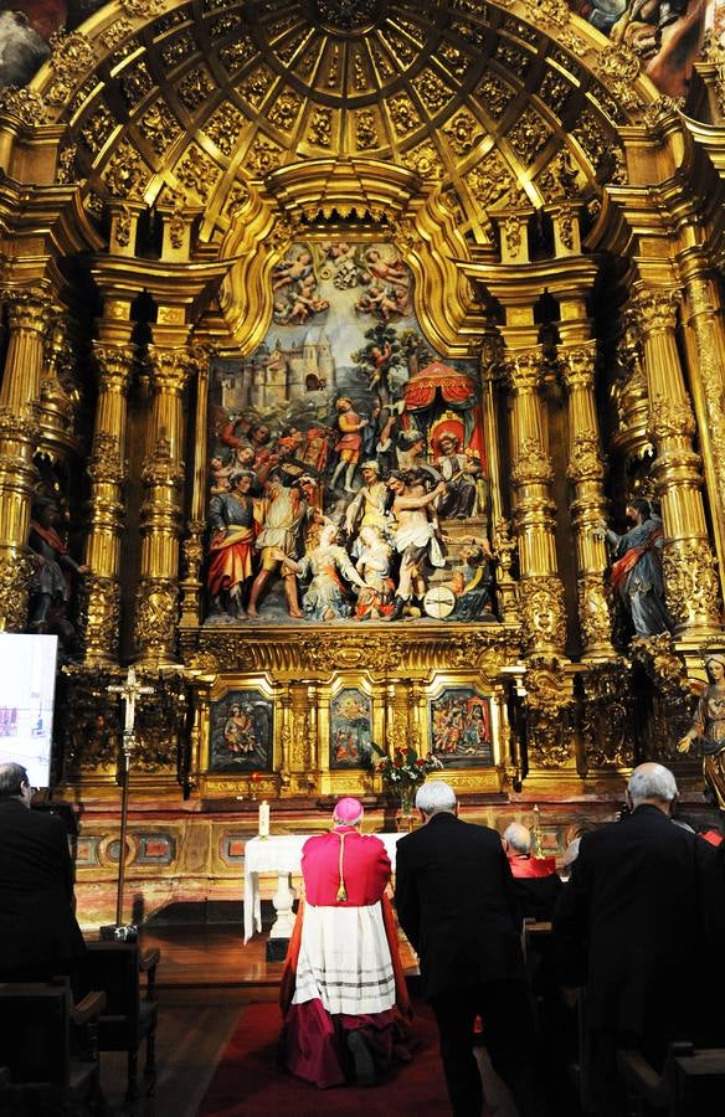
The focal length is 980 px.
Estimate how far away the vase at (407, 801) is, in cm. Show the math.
Endpoints: (410, 786), (405, 819)
True size ≈ 33.5 cm
Size in pixels = √((410 - 405)² + (819 - 786)²) = 33 px
Depth = focal length · true size / size in pixels = 980 · 33.5 / 33 = 994.8 cm
